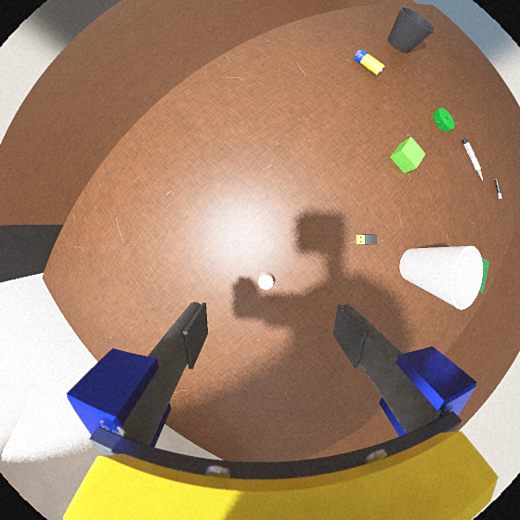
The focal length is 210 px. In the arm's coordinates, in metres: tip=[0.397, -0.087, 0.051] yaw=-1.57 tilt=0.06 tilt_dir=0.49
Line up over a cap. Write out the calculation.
Cap: at (266, 280)
Going straight down, the gripper lands at: (268, 279)
Gap right in the picture: about -0.003 m
Gap up in the picture: about -0.002 m
Picture right, in the arm's axes = (cos(yaw), sin(yaw)) = (cos(-1.57), sin(-1.57)) = (0.001, -1.000)
Picture up, in the arm's axes = (-sin(yaw), cos(yaw)) = (1.000, 0.001)
Move = gap right * picture right + gap up * picture up = -0.003 * (0.001, -1.000) + (-0.002) * (1.000, 0.001) = (-0.002, 0.003) m
Target = tip + move = (0.397, -0.087) + (-0.002, 0.003) = (0.395, -0.084) m
Distance to move = sqrt((-0.002)^2 + 0.003^2) = 0.004 m
Lined up already (within 0.02 m)? 0.004 < 0.02, so yes
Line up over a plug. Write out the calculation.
Plug: at (366, 239)
Going straight down, the gripper lands at: (268, 279)
Gap right in the picture: about 0.127 m
Gap up in the picture: about 0.052 m
Picture right, in the arm's axes = (cos(yaw), sin(yaw)) = (cos(-1.57), sin(-1.57)) = (0.001, -1.000)
Picture up, in the arm's axes = (-sin(yaw), cos(yaw)) = (1.000, 0.001)
Move = gap right * picture right + gap up * picture up = 0.127 * (0.001, -1.000) + 0.052 * (1.000, 0.001) = (0.052, -0.127) m
Target = tip + move = (0.397, -0.087) + (0.052, -0.127) = (0.449, -0.214) m
Distance to move = sqrt(0.052^2 + (-0.127)^2) = 0.137 m
Lined up already (within 0.02 m)? 0.137 >= 0.02, so no
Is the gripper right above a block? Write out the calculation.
Block: at (408, 155)
Going straight down, the gripper lands at: (268, 279)
Gap right in the picture: about 0.187 m
Gap up in the picture: about 0.171 m
Picture right, in the arm's axes = (cos(yaw), sin(yaw)) = (cos(-1.57), sin(-1.57)) = (0.001, -1.000)
Picture up, in the arm's axes = (-sin(yaw), cos(yaw)) = (1.000, 0.001)
Move = gap right * picture right + gap up * picture up = 0.187 * (0.001, -1.000) + 0.171 * (1.000, 0.001) = (0.171, -0.187) m
Target = tip + move = (0.397, -0.087) + (0.171, -0.187) = (0.568, -0.274) m
Distance to move = sqrt(0.171^2 + (-0.187)^2) = 0.253 m
Lined up (within 0.02 m)? 0.253 >= 0.02, so no
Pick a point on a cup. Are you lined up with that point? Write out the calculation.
Cup: at (440, 272)
Going straight down, the gripper lands at: (268, 279)
Gap right in the picture: about 0.184 m
Gap up in the picture: about 0.022 m
Picture right, in the arm's axes = (cos(yaw), sin(yaw)) = (cos(-1.57), sin(-1.57)) = (0.001, -1.000)
Picture up, in the arm's axes = (-sin(yaw), cos(yaw)) = (1.000, 0.001)
Move = gap right * picture right + gap up * picture up = 0.184 * (0.001, -1.000) + 0.022 * (1.000, 0.001) = (0.022, -0.184) m
Target = tip + move = (0.397, -0.087) + (0.022, -0.184) = (0.419, -0.271) m
Distance to move = sqrt(0.022^2 + (-0.184)^2) = 0.185 m
Lined up (within 0.02 m)? 0.185 >= 0.02, so no
